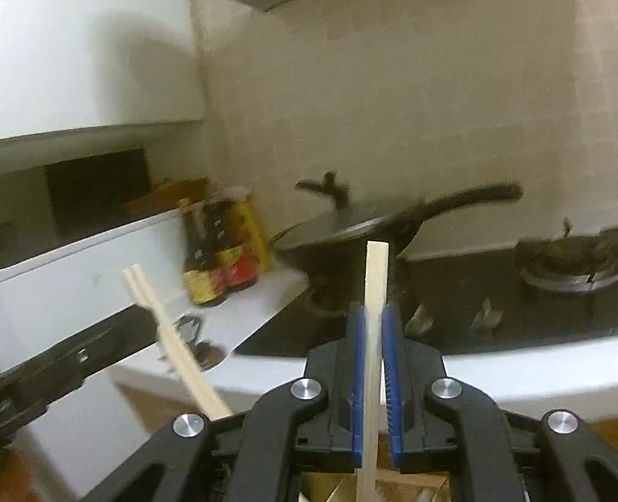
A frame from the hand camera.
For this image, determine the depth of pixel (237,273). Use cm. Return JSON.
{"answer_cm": 98.7}
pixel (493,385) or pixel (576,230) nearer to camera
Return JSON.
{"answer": "pixel (493,385)"}
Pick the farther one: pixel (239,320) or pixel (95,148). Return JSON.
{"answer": "pixel (95,148)"}
